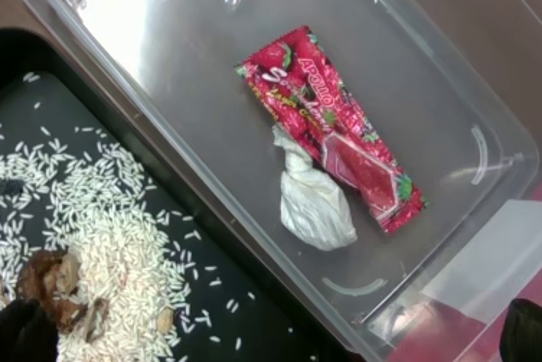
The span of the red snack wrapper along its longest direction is 134 mm.
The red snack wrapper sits 280 mm from the camera.
